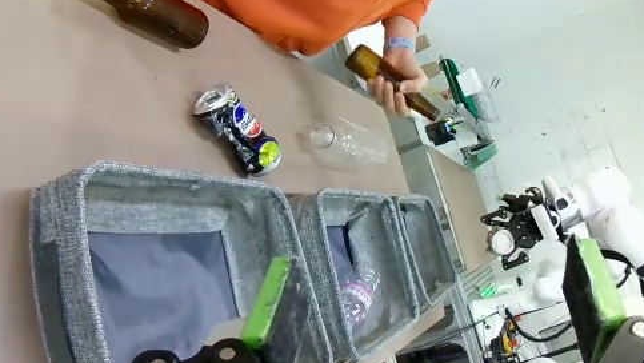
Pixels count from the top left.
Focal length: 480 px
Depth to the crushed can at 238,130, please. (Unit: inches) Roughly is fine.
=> 24in
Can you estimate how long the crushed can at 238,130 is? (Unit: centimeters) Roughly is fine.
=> 13cm
